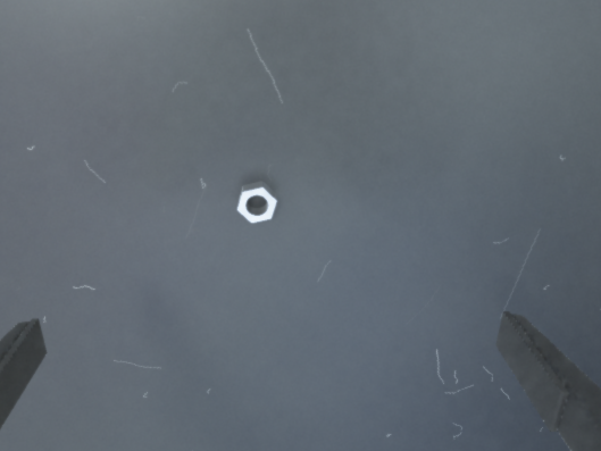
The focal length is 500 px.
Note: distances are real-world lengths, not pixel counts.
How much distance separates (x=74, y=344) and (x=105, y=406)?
0.091 ft

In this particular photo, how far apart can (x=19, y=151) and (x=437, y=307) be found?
0.13m

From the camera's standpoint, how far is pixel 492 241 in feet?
0.51

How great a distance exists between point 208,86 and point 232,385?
0.333ft

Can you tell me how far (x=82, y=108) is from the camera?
0.13 metres

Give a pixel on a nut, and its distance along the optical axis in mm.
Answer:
(252, 211), 141 mm

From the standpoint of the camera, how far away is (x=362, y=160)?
14.0cm

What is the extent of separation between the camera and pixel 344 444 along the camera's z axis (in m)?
0.19

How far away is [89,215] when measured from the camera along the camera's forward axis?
14.1 cm

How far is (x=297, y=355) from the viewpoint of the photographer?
0.17 meters

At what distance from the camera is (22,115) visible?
0.13 meters

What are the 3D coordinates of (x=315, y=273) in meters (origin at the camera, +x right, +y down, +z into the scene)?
(0.005, 0.015, 0.155)

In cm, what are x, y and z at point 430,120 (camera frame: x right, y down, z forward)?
(3.5, -2.8, 13.6)

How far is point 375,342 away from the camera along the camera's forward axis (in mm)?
169

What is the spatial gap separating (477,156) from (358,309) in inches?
2.34
